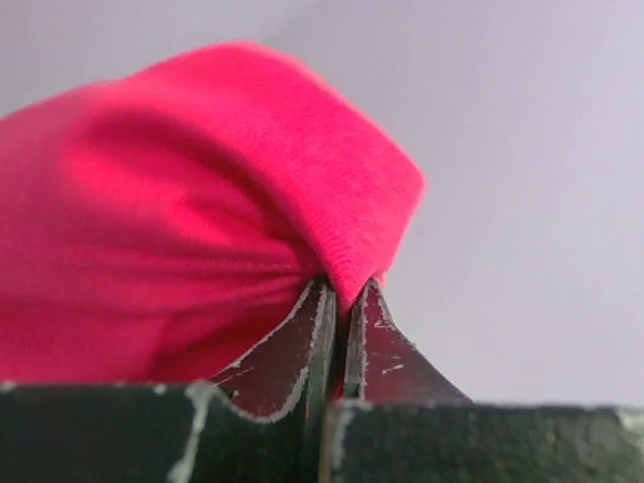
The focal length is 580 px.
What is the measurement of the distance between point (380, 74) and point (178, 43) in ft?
0.683

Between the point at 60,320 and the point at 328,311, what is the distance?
95 millimetres

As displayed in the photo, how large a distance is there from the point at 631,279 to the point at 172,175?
526 millimetres

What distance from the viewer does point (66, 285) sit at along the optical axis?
0.167 m

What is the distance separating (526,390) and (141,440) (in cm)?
69.7

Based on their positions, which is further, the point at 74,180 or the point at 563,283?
the point at 563,283

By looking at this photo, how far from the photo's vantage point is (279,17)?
560 millimetres

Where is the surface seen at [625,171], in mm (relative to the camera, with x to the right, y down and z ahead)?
(280, -65, 510)

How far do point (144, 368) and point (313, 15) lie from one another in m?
0.507

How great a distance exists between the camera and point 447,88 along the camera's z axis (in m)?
0.562

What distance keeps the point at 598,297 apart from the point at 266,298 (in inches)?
20.32

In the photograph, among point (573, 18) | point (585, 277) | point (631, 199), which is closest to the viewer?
point (573, 18)

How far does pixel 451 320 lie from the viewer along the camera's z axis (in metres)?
0.675

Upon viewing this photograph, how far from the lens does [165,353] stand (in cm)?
17.0

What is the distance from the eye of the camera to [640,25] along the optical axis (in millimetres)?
458

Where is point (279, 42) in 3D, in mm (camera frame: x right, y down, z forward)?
(-45, -216, 625)

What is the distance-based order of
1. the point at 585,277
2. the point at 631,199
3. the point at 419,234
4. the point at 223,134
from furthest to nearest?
1. the point at 419,234
2. the point at 585,277
3. the point at 631,199
4. the point at 223,134

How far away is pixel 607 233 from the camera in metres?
0.542

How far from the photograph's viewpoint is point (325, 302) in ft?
0.404

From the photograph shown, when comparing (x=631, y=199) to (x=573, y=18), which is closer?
(x=573, y=18)

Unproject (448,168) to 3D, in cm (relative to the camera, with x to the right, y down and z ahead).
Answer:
(13.3, -7.7, 59.7)

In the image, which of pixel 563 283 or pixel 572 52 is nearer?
pixel 572 52

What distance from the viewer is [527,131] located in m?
0.540
